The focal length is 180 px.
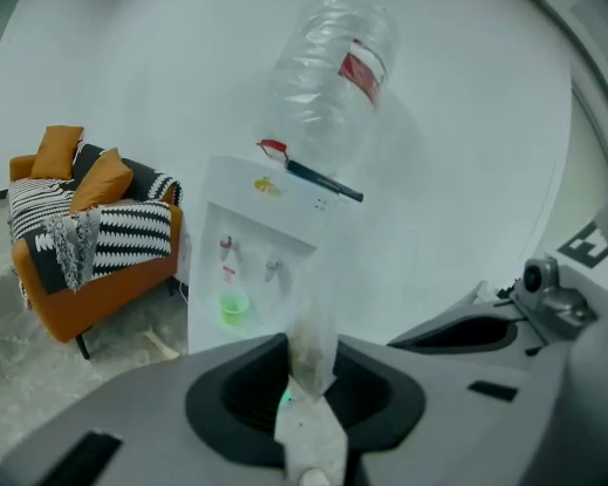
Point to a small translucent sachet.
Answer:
(314, 351)

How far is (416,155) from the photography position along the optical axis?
1.666ft

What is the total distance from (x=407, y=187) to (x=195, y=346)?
929mm

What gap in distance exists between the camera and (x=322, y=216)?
0.31 meters

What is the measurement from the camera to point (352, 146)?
0.38 m

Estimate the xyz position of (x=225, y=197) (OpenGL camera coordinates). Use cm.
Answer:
(-15.5, 9.1, -32.9)

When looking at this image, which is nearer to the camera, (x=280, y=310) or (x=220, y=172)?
(x=220, y=172)

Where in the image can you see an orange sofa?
[109, 301]

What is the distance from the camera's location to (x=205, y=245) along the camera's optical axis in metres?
0.39

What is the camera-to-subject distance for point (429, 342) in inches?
3.99

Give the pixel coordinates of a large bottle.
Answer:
[329,72]

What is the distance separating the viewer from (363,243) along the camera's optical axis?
0.62 m

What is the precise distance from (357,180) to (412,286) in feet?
1.53

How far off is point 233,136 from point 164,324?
3.028ft

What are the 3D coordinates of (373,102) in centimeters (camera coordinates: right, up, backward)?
(15.2, 31.4, -32.1)

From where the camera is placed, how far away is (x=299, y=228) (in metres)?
0.33

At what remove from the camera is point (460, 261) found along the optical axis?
1.870 feet

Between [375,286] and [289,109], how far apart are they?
64.5 centimetres

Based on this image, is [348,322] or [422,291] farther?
[348,322]

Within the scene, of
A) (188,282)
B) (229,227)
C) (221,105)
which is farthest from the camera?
(188,282)
